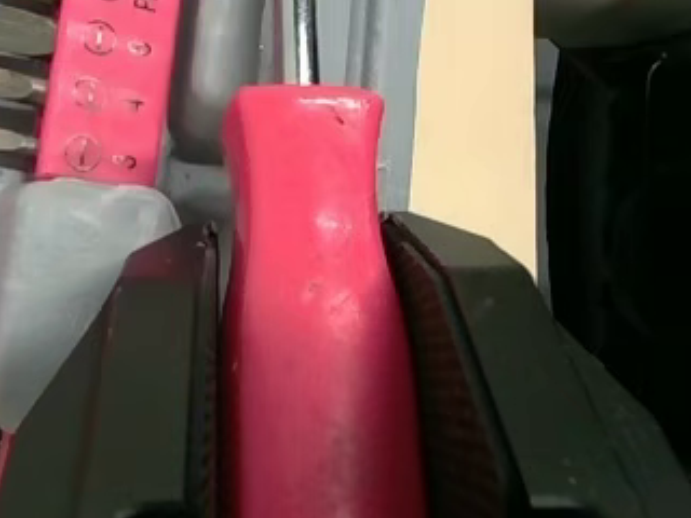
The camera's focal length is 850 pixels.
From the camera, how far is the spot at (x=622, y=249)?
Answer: 26.0 cm
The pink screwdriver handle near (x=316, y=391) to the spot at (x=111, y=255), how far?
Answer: 3.5 cm
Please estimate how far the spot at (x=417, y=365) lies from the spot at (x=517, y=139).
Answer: 7.3 cm
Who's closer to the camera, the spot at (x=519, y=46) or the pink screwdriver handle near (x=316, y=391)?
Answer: the pink screwdriver handle near (x=316, y=391)
